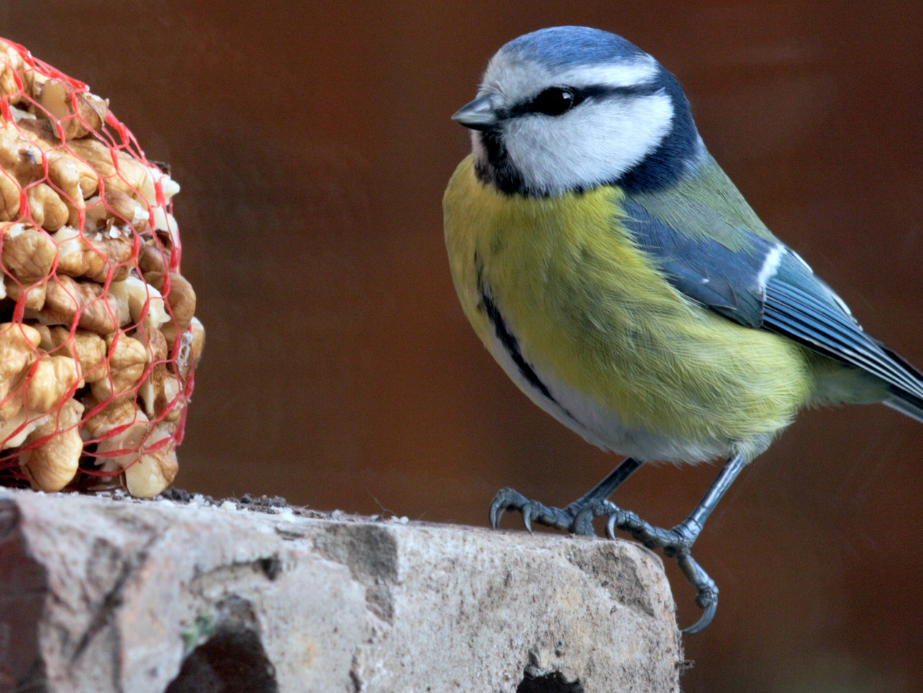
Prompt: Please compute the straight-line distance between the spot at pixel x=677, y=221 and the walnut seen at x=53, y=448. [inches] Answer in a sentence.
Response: The actual distance between the spot at pixel x=677, y=221 and the walnut seen at x=53, y=448 is close to 5.0 in.

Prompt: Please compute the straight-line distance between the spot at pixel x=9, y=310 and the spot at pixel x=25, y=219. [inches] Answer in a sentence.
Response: The actual distance between the spot at pixel x=9, y=310 and the spot at pixel x=25, y=219 is close to 0.6 in.

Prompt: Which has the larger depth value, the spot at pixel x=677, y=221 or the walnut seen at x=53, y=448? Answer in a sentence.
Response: Comparing the spot at pixel x=677, y=221 with the walnut seen at x=53, y=448, the object at greater depth is the spot at pixel x=677, y=221.

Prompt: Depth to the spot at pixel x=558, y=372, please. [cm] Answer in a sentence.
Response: The distance from the camera to the spot at pixel x=558, y=372 is 30.6 cm.

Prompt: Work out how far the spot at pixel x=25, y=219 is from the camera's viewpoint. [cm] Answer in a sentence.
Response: The spot at pixel x=25, y=219 is at a depth of 25.2 cm.

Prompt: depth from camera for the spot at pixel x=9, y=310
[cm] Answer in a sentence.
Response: The distance from the camera to the spot at pixel x=9, y=310 is 25.4 cm.

